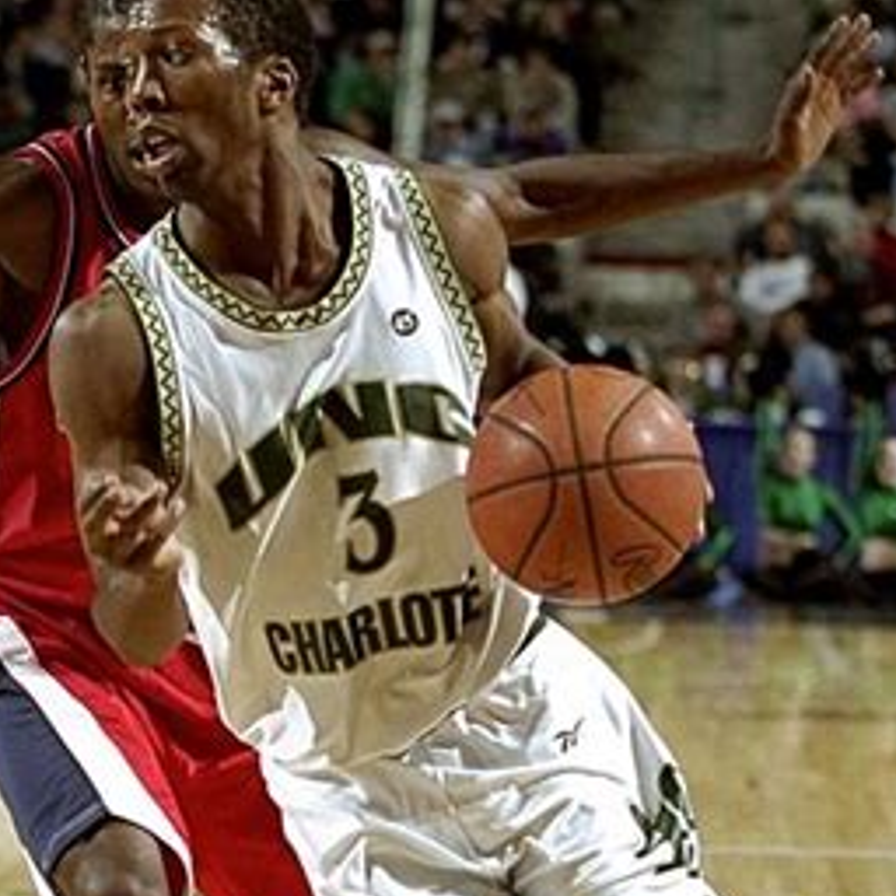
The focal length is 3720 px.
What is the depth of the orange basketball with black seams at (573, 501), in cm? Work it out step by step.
Edge pixels: (465, 485), (711, 487)
True span ~ 28.4 cm
Span in the image = sqrt((711 - 465)**2 + (487 - 485)**2) = 246 px
Distance = focal length * true span / span in the image = 3720 * 28.4 / 246 = 429.5 cm
